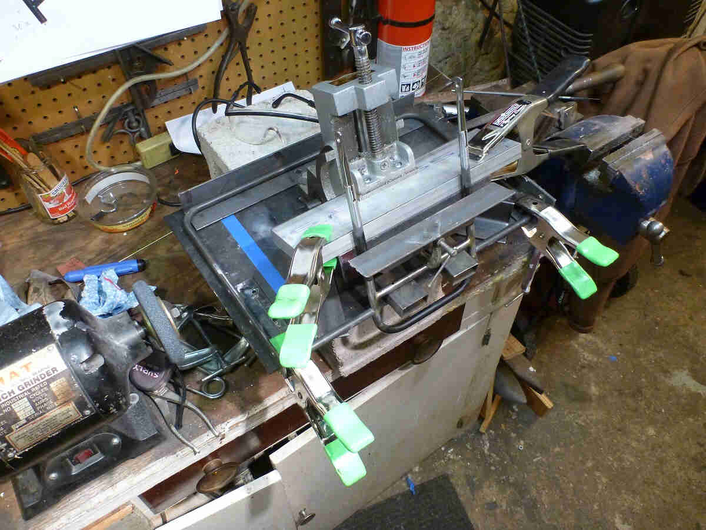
### Looking at this photo, would you say the blue marker at [105, 266] is nearer to the camera than the spot at [482, 25]? Yes or no?
yes

### Give the depth of the spot at [140, 5] relative to the camera. (in cm) Digits only.
88.9

### Can you tell how far the spot at [102, 442] is from the camera, in cm? Digits only.
71.6

### What's the depth to the spot at [442, 240], in cm? Digits only.
71.1

### Tell me the distance between the spot at [482, 25] and the blue marker at [105, 266]. (in cm) Digits only.
94.3

### I need the actual distance from the spot at [442, 240] to the spot at [140, 5], not the on-screen one. (in cm) Digits only.
57.3

